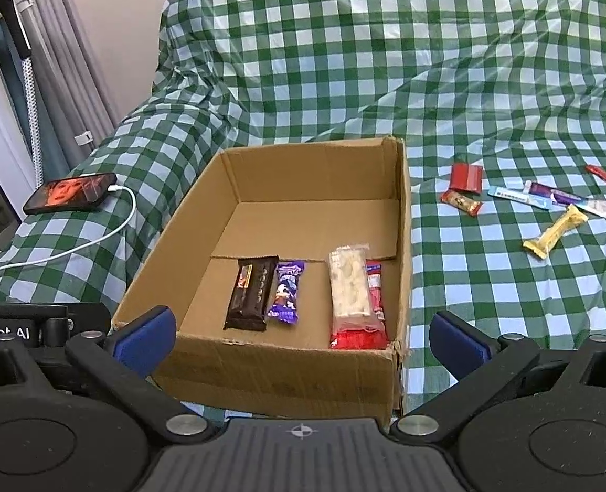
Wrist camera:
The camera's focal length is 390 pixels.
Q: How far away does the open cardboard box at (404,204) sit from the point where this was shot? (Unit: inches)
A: 15.8 in
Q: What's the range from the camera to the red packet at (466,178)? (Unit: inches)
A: 23.4 in
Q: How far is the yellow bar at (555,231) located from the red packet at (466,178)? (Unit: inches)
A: 7.4 in
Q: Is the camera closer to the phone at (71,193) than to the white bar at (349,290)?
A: nope
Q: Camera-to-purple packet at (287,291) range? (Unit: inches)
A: 17.3 in
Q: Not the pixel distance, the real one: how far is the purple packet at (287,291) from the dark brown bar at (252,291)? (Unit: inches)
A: 1.9 in
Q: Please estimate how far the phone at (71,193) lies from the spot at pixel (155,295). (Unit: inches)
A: 8.7 in
